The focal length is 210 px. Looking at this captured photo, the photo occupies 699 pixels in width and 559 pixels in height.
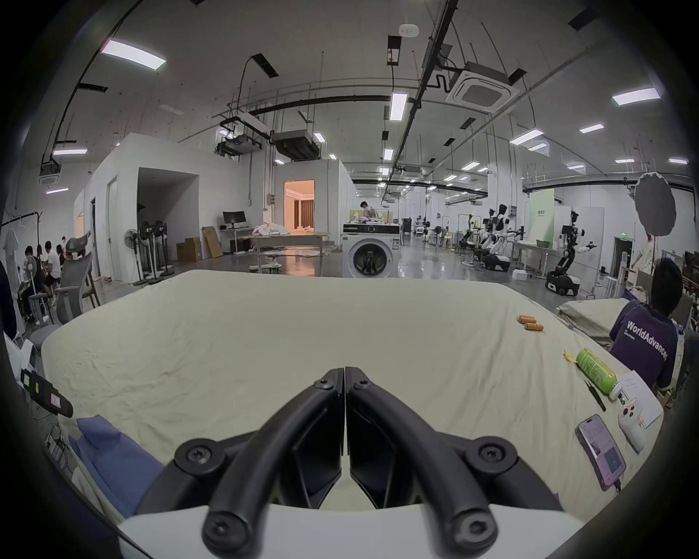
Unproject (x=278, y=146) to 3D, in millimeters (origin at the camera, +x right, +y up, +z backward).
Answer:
(-2119, 3978, -5104)

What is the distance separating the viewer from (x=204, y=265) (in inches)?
163.54

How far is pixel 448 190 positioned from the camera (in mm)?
7085

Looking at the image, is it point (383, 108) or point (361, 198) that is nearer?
point (383, 108)

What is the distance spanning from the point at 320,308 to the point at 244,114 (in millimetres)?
4997

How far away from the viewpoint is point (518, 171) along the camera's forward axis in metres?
4.785

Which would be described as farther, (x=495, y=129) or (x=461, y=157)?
(x=461, y=157)

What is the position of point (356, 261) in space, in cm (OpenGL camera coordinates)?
(6.7, 20.2, -218.8)

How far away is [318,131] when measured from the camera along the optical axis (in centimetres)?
734.2

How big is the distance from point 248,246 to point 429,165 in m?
7.810

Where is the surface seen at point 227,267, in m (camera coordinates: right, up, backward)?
(-2.623, 0.275, -3.950)

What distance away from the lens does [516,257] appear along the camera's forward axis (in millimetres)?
5178

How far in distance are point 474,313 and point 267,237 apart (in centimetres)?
204.5

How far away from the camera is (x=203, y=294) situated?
2.493ft

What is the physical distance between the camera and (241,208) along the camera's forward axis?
20.171ft

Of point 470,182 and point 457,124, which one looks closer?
point 457,124

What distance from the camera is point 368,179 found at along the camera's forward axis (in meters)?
7.690

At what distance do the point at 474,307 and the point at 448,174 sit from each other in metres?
8.968

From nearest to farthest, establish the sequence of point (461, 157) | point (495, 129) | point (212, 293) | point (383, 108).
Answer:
point (212, 293) → point (495, 129) → point (383, 108) → point (461, 157)

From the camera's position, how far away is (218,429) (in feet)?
0.727

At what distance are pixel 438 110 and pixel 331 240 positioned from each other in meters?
6.164

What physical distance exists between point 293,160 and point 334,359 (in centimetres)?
772.9

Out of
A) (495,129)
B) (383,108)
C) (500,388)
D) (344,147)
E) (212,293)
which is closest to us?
(500,388)
